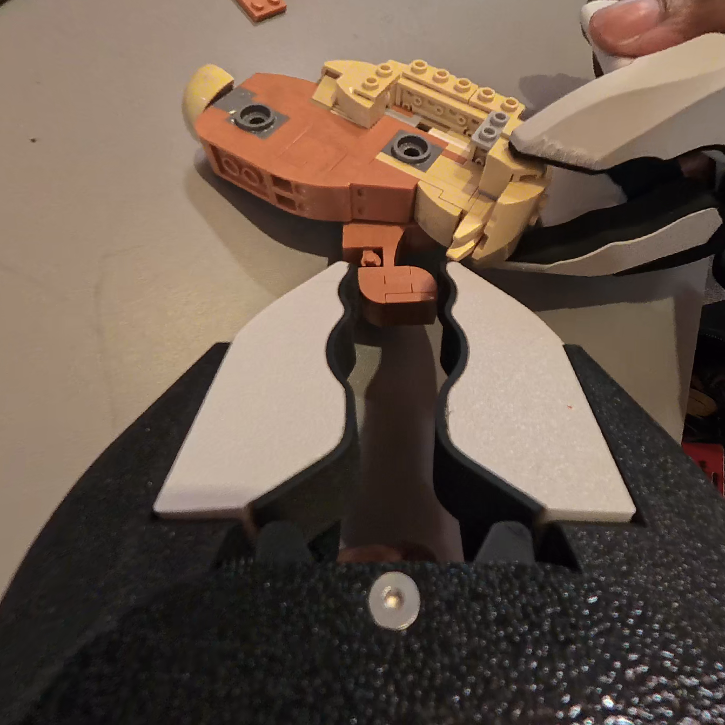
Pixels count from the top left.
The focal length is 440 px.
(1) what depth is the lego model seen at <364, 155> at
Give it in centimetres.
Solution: roughly 12.4 centimetres
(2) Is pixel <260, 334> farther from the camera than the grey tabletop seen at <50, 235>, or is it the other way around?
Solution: the grey tabletop seen at <50, 235>
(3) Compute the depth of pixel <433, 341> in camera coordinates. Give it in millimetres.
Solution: roughly 166 millimetres
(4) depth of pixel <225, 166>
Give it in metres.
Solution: roughly 0.132 metres
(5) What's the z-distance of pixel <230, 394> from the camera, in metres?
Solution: roughly 0.085 metres
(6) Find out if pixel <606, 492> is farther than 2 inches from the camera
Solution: yep
